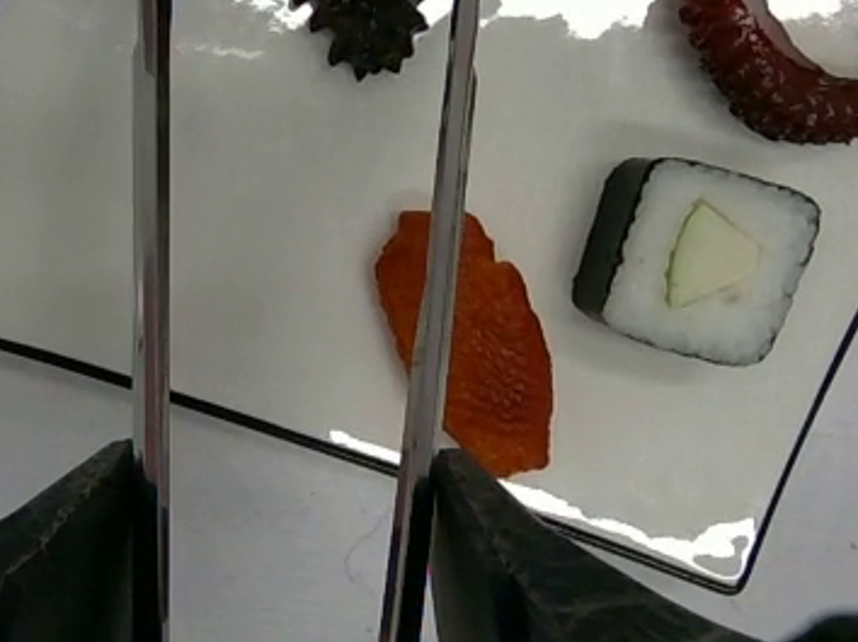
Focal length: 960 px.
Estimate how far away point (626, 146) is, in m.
0.22
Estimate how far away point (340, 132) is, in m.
0.22
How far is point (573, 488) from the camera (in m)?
0.24
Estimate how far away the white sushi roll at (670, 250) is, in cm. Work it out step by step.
Real span: about 4.5 cm
Edge pixels: (595, 225), (793, 291)
Span in pixels = sqrt((793 - 595)^2 + (291 - 225)^2) = 209 px
Distance from the camera = focal length * real span / span in pixels = 960 * 4.5 / 209 = 20.7 cm
